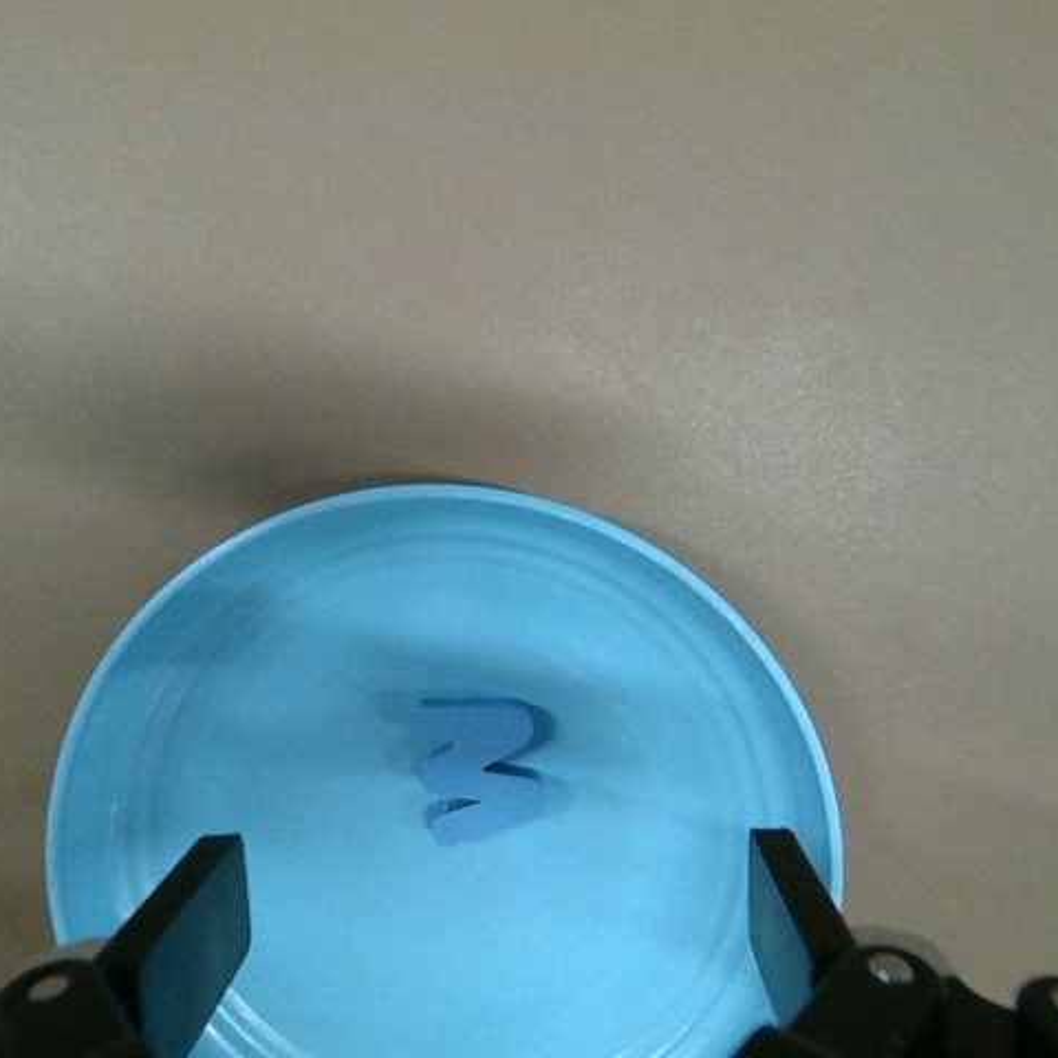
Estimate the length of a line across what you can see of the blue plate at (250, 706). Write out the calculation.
Physical size: about 18.7 cm
Edge pixels: (58, 771), (827, 771)
Size in pixels = 827 - 58 = 769 px
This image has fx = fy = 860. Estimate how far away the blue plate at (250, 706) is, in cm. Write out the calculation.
Depth = focal length * physical size / size in pixels = 860 * 18.7 / 769 = 20.9 cm
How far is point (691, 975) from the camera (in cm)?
23.1
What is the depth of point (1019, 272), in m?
0.217
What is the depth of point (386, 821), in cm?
23.0
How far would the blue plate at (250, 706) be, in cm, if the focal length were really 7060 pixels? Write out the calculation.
Depth = focal length * physical size / size in pixels = 7060 * 18.7 / 769 = 171.7 cm
